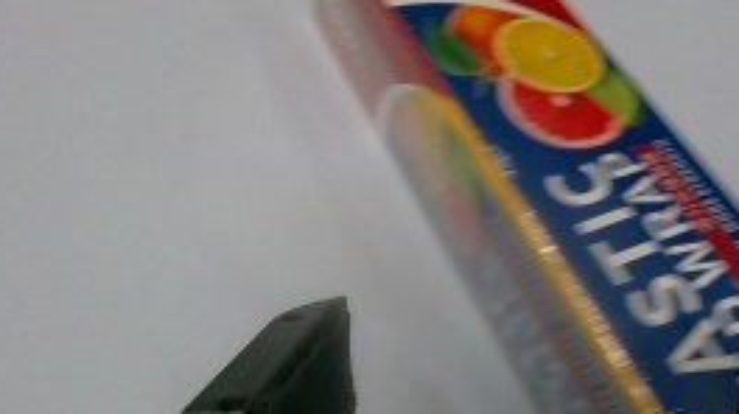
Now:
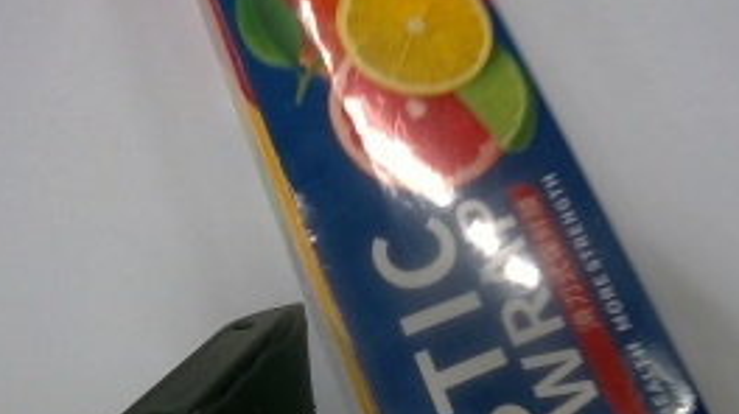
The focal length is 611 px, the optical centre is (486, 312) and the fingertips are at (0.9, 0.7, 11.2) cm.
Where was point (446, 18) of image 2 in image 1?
[568, 49]
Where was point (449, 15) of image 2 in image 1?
[570, 48]
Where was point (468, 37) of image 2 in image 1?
[585, 61]
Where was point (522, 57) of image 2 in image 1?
[623, 72]
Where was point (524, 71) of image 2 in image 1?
[627, 80]
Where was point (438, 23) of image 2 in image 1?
[563, 52]
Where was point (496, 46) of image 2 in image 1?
[605, 65]
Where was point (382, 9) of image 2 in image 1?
[526, 44]
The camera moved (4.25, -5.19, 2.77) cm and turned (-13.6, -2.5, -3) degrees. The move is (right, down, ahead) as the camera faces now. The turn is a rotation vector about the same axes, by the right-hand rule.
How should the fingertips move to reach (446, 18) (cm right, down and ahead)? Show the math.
Match in image 1: (568, 49)
Lens distortion: small
With the camera's turn undone = (568, 49) rotated by (13.6, 2.5, 3) degrees = (630, -143)
Shift in x = 630 - 446 = 184 px
Pixels from centre = 630 - 486 = 144 px
Depth = (focal length * move right - pixels from centre * move ahead) / shift = (611 * 4.25 - 144 * 2.77) / 184 = (2596.75 - 398.88) / 184 = 2197.87 / 184 = 11.9 cm
Right of the camera = (x - centre x) * depth / focal length = (446 - 486) * 11.9 / 611 = -0.8 cm
Down from the camera = (y - centre y) * depth / focal length = (18 - 312) * 11.9 / 611 = -5.7 cm
From the fingertips = (right, down, depth) - fingertips = (-0.8, -5.7, 11.9) - (0.9, 0.7, 11.2) = (-1.7, -6.4, 0.7) cm
Would the fingertips close on that exact spot? no
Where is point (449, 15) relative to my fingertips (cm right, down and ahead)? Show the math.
Match in image 1: (570, 48)
Lens distortion: small
With the camera's turn undone = (570, 48) rotated by (13.6, 2.5, 3) degrees = (632, -144)
Shift in x = 632 - 449 = 183 px
Pixels from centre = 632 - 486 = 146 px
Depth = (focal length * move right - pixels from centre * move ahead) / shift = (611 * 4.25 - 146 * 2.77) / 183 = (2596.75 - 404.42) / 183 = 2192.33 / 183 = 12.0 cm
Right of the camera = (x - centre x) * depth / focal length = (449 - 486) * 12.0 / 611 = -0.7 cm
Down from the camera = (y - centre y) * depth / focal length = (15 - 312) * 12.0 / 611 = -5.8 cm
From the fingertips = (right, down, depth) - fingertips = (-0.7, -5.8, 12.0) - (0.9, 0.7, 11.2) = (-1.6, -6.5, 0.8) cm
Would the fingertips close on that exact spot? no
